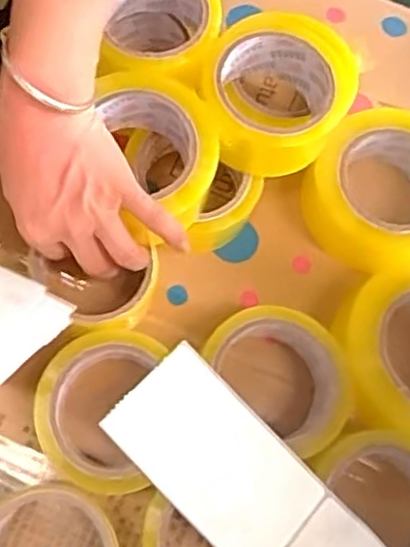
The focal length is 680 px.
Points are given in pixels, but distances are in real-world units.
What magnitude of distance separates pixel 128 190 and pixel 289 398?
0.682 feet

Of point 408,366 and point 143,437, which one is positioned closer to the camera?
point 143,437

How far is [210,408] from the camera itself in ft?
1.49

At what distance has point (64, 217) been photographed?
1.340ft

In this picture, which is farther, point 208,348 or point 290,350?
point 290,350

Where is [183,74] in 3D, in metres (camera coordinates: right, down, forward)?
(-0.016, -0.143, 0.478)

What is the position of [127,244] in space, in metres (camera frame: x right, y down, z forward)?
(-0.050, -0.019, 0.431)

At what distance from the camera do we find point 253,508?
43.7 cm

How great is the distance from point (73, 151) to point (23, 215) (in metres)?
0.05

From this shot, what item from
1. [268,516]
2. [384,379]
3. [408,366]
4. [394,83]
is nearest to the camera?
[268,516]

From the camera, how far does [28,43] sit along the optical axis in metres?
0.36

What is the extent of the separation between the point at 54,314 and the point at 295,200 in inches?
8.82

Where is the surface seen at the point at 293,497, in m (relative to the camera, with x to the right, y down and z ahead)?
(0.054, 0.138, 0.443)

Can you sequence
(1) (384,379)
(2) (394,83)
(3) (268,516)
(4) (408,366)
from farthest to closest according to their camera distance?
1. (2) (394,83)
2. (4) (408,366)
3. (1) (384,379)
4. (3) (268,516)

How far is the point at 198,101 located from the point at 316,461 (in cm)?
26.1

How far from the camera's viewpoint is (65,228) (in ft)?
1.35

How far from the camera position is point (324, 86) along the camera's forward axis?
486 mm

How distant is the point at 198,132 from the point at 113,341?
15.3 cm

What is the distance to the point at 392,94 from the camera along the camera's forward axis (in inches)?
23.27

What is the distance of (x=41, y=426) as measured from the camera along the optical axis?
0.45 meters

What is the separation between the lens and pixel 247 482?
442mm

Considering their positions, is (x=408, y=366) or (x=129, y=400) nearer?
(x=129, y=400)

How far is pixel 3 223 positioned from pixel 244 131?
0.690ft
